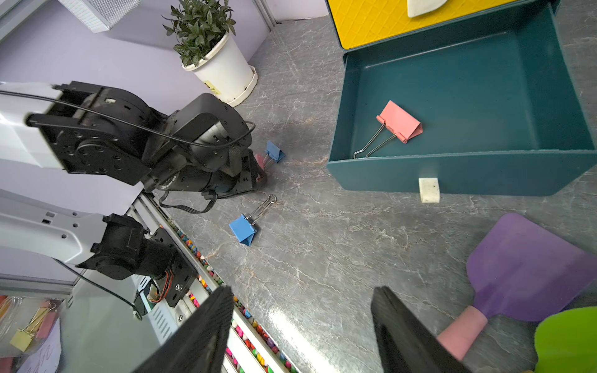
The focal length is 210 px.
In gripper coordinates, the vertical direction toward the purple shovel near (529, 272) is down.
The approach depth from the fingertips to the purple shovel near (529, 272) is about 8.4 centimetres.
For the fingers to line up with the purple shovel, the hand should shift 22.2 centimetres to the right.
